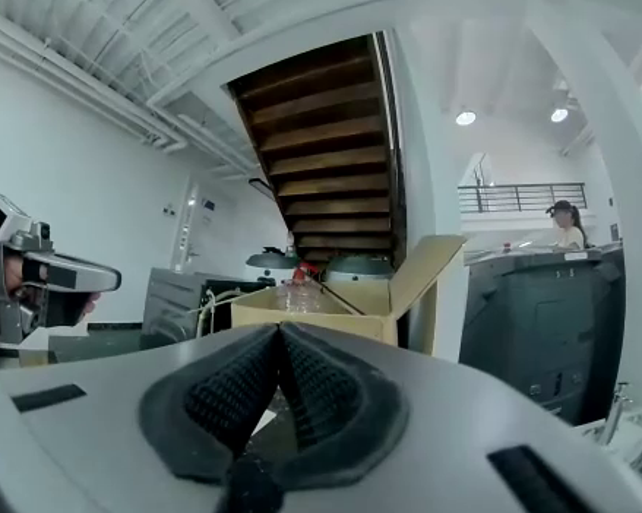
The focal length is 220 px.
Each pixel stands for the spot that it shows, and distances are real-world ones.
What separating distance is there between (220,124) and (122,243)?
184.7 cm

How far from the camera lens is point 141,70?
3.957ft

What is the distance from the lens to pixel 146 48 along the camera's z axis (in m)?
0.99

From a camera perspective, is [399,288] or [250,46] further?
[250,46]

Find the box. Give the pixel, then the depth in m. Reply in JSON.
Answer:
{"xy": [329, 304], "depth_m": 1.089}

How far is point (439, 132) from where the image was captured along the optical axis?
80.3cm

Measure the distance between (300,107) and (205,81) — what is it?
861mm

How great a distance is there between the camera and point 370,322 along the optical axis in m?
0.58

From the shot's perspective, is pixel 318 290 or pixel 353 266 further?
pixel 353 266

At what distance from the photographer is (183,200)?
2.63 m

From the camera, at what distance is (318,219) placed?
2724 millimetres

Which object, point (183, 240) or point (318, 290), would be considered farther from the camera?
point (183, 240)

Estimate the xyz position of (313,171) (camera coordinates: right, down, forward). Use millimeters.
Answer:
(-59, -852, 2122)

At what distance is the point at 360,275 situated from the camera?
5.453 ft

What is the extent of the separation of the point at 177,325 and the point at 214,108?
1943mm

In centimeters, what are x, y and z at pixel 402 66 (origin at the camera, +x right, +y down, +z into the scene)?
(54.4, -109.5, 100.9)

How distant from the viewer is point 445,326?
74.0 centimetres

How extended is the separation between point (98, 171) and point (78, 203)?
418 mm
